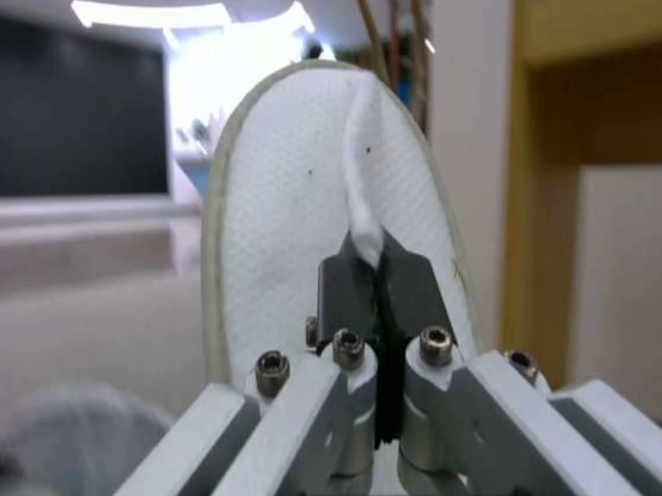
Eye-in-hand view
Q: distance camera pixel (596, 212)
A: 1070 mm
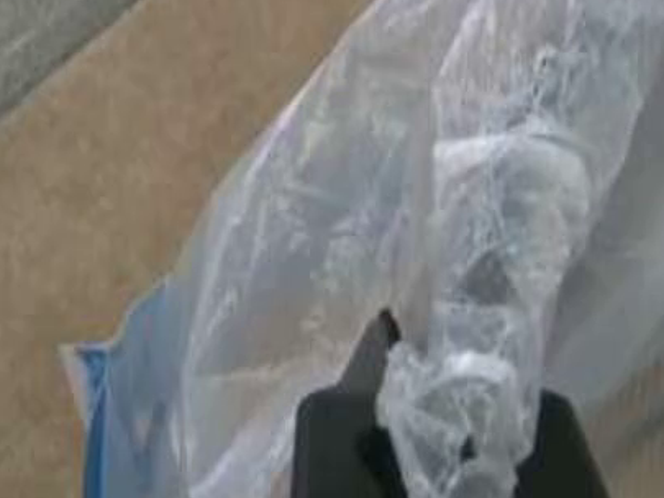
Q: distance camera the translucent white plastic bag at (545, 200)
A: 116 mm
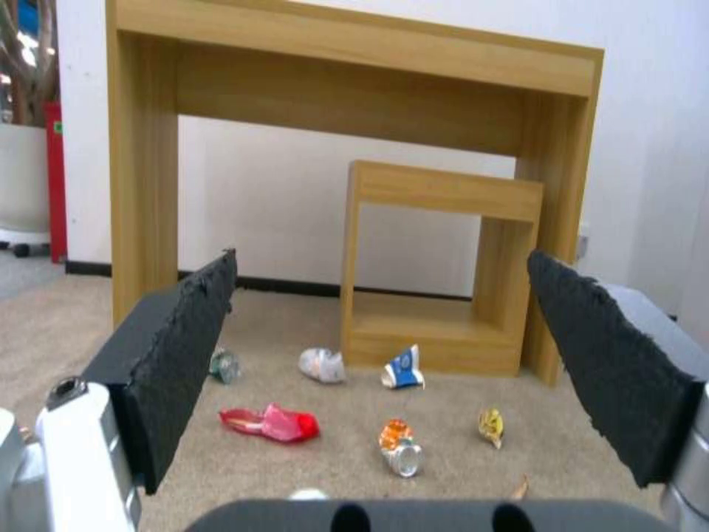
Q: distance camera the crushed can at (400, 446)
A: 717 mm
